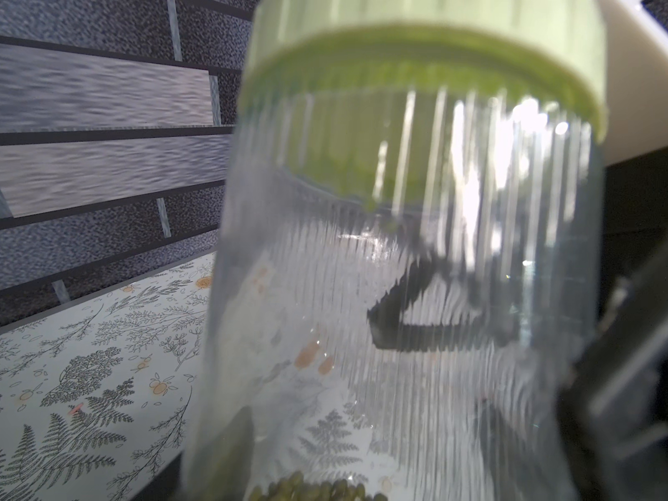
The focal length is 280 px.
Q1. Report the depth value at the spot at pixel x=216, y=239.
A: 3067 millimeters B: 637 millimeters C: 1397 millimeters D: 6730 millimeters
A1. B

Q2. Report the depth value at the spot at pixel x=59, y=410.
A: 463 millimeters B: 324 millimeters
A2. B

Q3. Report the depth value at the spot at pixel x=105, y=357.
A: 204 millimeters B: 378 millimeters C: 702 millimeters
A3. B

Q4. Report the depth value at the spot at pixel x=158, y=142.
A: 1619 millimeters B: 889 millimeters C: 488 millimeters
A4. C

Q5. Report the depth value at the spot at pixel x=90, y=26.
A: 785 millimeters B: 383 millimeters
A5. B

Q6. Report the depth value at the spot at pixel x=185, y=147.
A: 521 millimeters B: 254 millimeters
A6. A

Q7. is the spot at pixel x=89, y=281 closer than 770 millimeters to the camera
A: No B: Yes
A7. B

